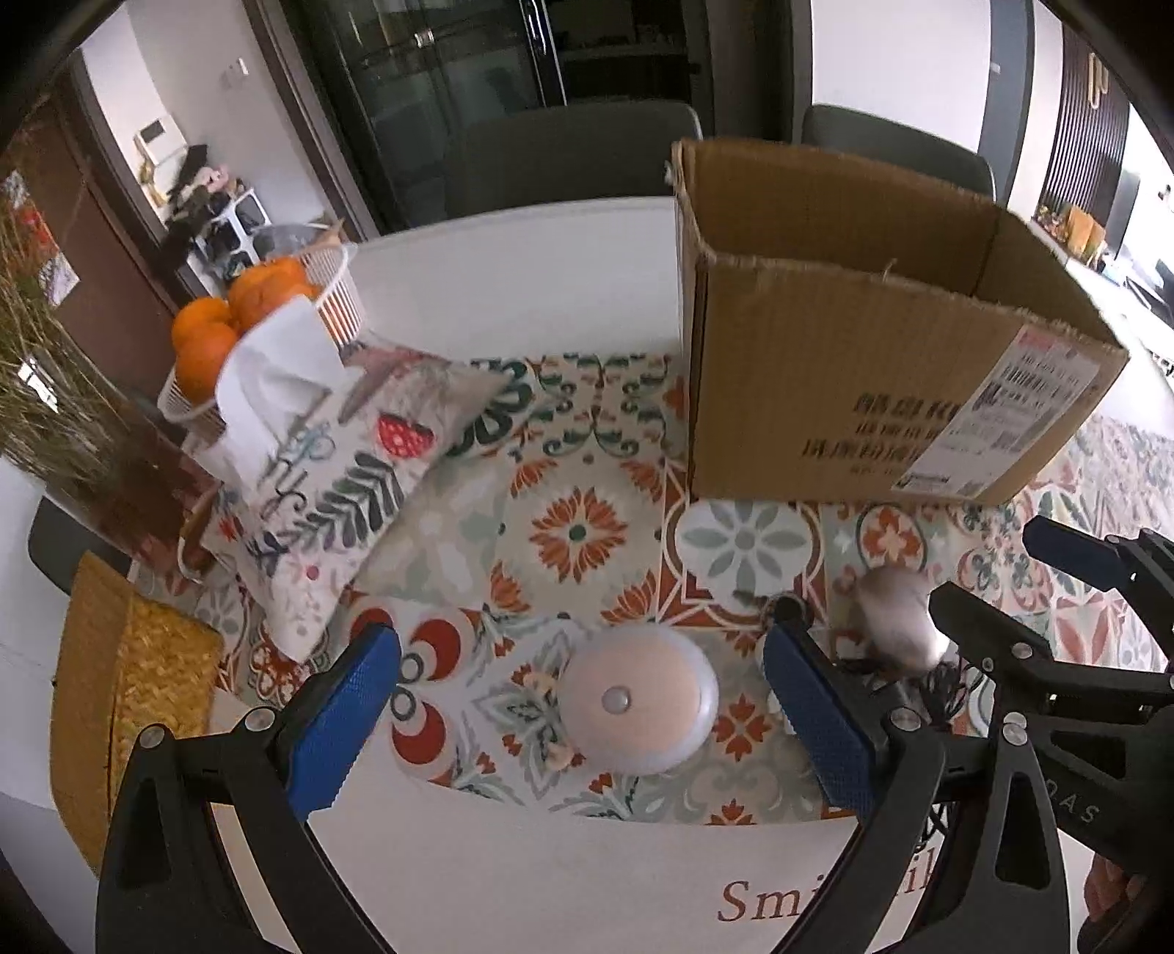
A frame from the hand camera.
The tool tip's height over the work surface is 10.0 centimeters.
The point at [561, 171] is 2.8 centimeters above the work surface.
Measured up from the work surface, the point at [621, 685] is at 3.4 centimeters.
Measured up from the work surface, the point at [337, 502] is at 5.0 centimeters.
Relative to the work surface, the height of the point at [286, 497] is 6.7 centimeters.
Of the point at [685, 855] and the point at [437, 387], the point at [685, 855] is lower.
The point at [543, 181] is 1.9 centimeters above the work surface.
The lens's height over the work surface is 22.9 centimeters.
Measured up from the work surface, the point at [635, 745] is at 3.0 centimeters.
